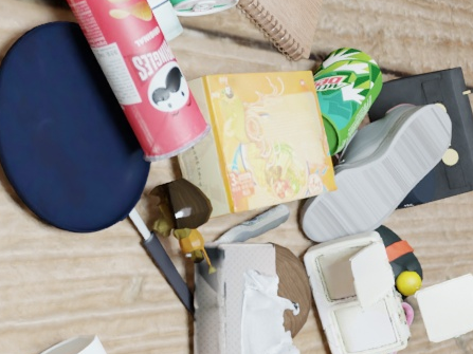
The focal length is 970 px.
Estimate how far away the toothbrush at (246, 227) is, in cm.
106.3
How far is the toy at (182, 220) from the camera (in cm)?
95.5
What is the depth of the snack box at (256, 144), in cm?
106.3
